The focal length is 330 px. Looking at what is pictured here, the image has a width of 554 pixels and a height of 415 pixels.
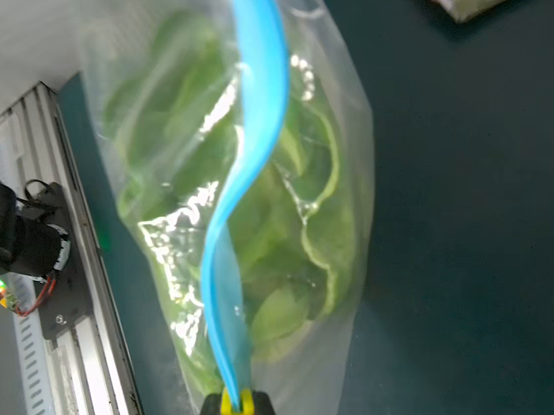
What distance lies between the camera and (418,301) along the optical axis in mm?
302

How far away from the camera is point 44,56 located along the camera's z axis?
50.9cm

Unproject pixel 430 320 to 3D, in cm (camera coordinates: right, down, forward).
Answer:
(12.6, 9.0, 29.4)

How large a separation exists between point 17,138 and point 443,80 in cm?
61.9

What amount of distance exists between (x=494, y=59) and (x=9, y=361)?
64.0 cm

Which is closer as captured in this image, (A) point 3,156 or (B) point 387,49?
(B) point 387,49

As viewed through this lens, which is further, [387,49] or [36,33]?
[36,33]

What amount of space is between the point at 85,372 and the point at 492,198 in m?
0.447

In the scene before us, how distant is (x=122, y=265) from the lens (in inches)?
15.13

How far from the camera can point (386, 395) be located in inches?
11.06

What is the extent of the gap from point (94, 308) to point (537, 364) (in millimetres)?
422

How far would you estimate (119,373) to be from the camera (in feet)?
1.103

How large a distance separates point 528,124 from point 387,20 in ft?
0.593

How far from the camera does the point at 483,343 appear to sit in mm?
281

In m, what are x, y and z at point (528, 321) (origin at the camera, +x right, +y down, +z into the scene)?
(0.191, 0.084, 0.281)

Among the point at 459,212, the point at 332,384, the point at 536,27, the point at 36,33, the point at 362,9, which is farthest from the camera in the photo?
the point at 36,33

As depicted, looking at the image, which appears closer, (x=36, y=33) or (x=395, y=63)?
(x=395, y=63)

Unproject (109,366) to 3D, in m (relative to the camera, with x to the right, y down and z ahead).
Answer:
(-0.188, 0.167, 0.341)

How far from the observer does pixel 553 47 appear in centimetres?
35.6

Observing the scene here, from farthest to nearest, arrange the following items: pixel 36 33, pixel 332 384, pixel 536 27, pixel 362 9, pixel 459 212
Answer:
1. pixel 36 33
2. pixel 362 9
3. pixel 536 27
4. pixel 459 212
5. pixel 332 384

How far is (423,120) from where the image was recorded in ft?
1.178

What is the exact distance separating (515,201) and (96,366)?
442mm

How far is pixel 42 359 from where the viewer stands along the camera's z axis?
362mm
